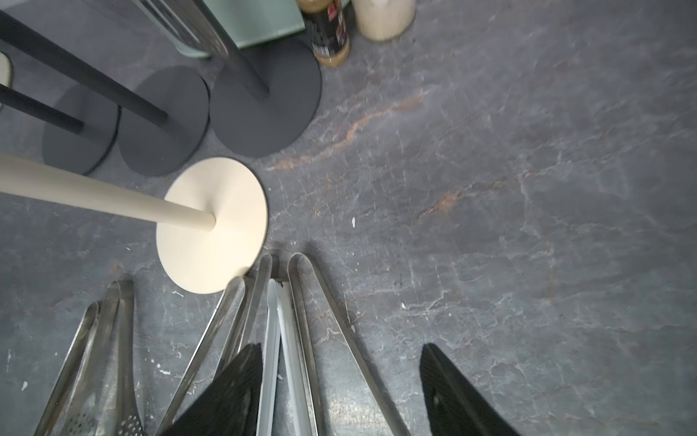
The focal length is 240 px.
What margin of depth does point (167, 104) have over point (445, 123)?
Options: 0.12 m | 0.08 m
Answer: 0.08 m
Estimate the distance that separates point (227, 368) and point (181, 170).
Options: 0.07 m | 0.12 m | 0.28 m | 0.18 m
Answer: 0.28 m
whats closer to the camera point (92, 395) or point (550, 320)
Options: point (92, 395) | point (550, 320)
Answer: point (550, 320)
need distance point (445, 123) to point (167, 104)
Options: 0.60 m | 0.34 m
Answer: 0.34 m
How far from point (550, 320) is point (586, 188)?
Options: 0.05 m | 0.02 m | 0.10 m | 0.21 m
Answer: 0.10 m
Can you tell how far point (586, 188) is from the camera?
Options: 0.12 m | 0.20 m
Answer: 0.20 m
